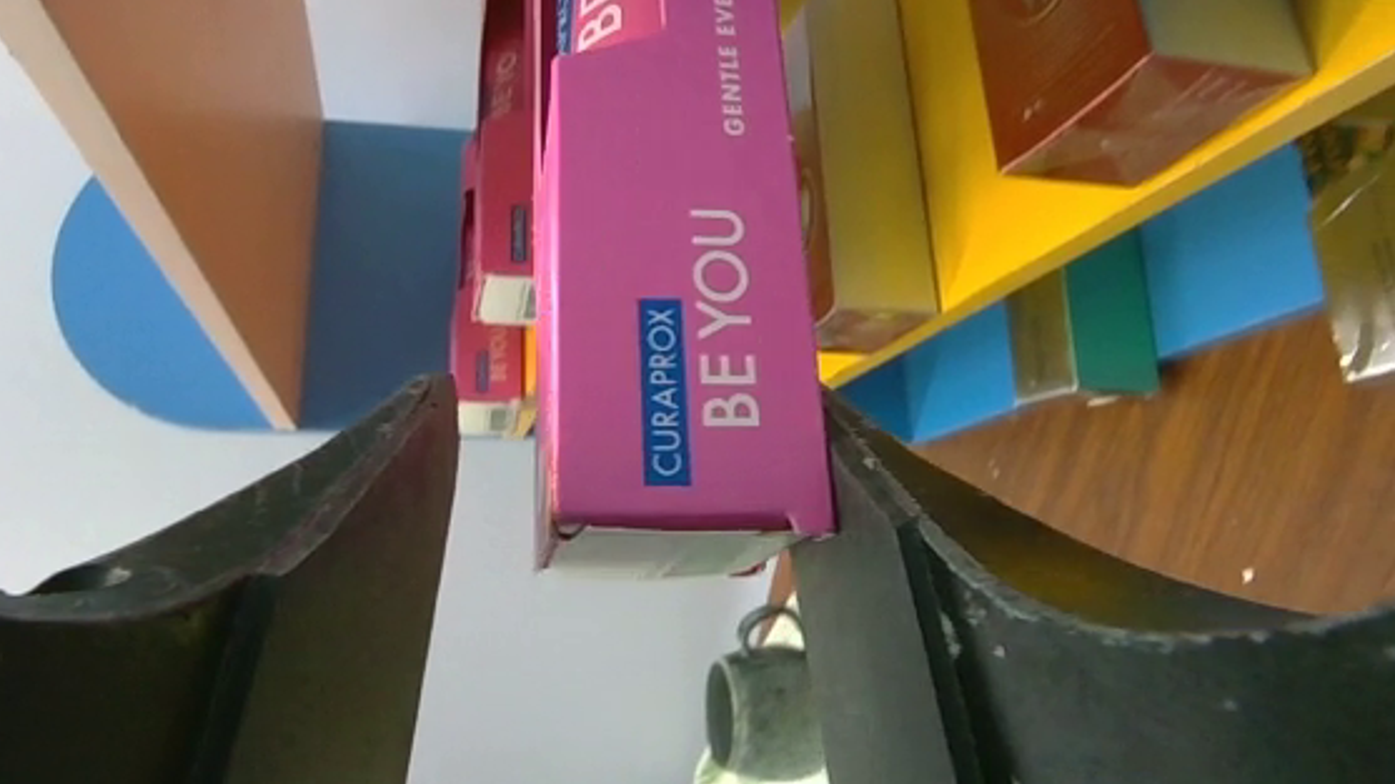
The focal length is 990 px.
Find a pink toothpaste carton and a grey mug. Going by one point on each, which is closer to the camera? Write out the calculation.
Pink toothpaste carton: pixel (504, 234), depth ≈ 32.7 cm
Grey mug: pixel (765, 735), depth ≈ 70.2 cm
Depths: 32.7 < 70.2
Answer: pink toothpaste carton
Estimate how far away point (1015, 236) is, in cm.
31.3
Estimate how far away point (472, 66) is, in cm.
70.9
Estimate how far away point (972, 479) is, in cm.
58.7
